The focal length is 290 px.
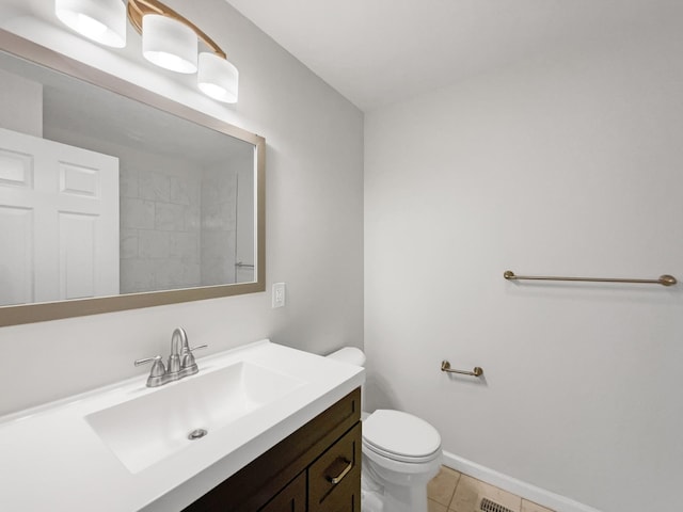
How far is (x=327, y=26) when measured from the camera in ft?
4.42

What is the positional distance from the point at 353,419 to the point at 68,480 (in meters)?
0.73

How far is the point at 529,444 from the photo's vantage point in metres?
1.56

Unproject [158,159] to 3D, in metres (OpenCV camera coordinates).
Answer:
(-0.64, -0.34, 1.02)

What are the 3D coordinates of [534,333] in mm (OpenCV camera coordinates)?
(1014, 407, 1539)

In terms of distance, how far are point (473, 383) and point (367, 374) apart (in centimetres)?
73

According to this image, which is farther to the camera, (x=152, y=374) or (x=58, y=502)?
(x=152, y=374)

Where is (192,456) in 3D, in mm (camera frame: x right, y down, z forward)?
(-295, 397, 580)

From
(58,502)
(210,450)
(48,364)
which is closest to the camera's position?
(58,502)

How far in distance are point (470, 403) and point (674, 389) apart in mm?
874

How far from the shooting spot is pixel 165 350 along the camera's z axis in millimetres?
1019

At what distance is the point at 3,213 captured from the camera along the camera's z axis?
2.34ft

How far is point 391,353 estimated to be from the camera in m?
2.01

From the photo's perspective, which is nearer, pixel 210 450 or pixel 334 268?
pixel 210 450

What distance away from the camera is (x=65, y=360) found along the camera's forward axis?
81cm

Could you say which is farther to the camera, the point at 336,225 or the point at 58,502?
the point at 336,225

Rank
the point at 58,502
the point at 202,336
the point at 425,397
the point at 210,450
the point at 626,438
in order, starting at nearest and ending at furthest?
1. the point at 58,502
2. the point at 210,450
3. the point at 202,336
4. the point at 626,438
5. the point at 425,397

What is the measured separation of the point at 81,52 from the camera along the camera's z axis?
0.84 m

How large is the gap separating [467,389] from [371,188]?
1.43 m

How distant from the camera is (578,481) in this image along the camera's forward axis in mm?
1451

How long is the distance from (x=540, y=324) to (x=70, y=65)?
2122 mm

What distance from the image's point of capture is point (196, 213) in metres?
1.12

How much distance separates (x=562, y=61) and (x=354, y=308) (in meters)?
1.77
